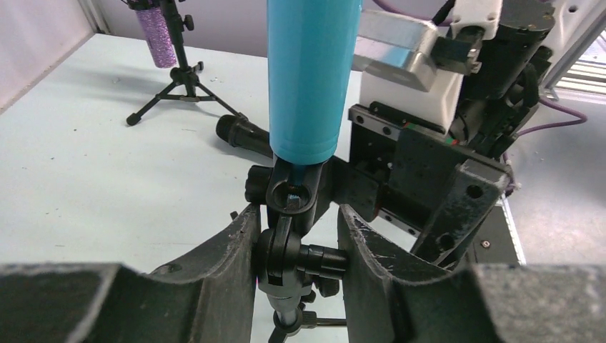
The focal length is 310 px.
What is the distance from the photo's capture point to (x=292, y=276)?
0.119m

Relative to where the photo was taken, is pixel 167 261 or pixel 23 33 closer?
pixel 167 261

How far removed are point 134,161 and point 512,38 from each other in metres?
0.486

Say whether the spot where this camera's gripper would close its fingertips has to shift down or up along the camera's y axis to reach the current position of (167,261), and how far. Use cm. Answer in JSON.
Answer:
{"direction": "down", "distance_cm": 9.2}

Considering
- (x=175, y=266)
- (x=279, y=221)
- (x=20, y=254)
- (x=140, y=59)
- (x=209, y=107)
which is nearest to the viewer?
(x=175, y=266)

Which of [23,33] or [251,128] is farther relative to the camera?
[23,33]

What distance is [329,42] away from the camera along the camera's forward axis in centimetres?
10.2

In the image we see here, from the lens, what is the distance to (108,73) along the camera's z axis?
599 millimetres

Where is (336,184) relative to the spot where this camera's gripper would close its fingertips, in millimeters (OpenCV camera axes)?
(26, -9, 95)

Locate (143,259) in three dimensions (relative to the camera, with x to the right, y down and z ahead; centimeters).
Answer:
(-20.0, 10.8, 37.9)

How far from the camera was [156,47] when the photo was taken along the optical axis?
503 mm

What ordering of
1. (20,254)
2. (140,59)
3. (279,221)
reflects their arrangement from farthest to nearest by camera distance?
(140,59)
(20,254)
(279,221)

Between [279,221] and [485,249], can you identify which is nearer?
[279,221]

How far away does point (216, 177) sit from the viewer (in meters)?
0.462

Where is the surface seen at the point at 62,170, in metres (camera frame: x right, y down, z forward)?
(-0.360, -0.002, 0.452)

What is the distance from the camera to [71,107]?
0.534m

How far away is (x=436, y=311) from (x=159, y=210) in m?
0.440

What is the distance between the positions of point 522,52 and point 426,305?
0.639 ft

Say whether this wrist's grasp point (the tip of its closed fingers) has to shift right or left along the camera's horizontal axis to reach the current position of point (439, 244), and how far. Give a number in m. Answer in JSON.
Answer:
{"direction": "right", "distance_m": 0.075}

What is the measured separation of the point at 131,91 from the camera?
0.570m

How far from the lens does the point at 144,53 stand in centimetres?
64.8

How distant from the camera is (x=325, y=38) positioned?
0.100 m

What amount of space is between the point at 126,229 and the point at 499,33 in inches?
17.36

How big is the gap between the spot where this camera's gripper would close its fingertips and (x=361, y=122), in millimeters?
82

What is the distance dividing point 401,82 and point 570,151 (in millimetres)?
579

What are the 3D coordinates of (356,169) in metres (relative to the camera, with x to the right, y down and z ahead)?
(0.038, -0.002, 0.224)

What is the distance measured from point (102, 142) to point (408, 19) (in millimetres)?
511
